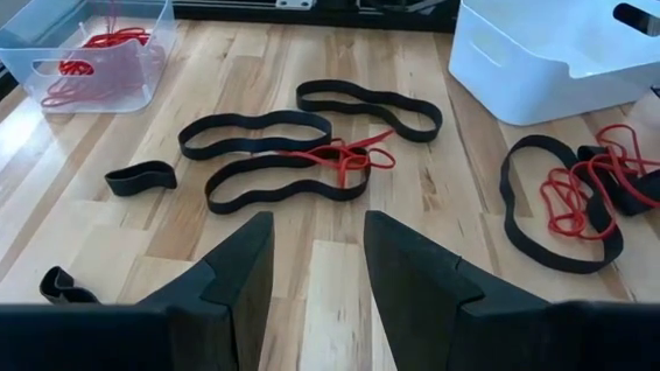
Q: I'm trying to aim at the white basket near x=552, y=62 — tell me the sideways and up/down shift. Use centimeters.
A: right 21.2 cm, up 2.8 cm
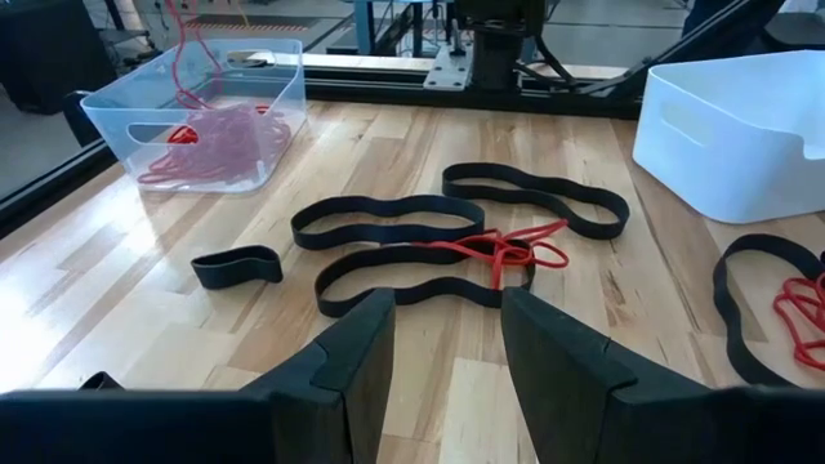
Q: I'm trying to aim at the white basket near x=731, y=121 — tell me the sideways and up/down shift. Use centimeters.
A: right 20.5 cm, up 3.2 cm
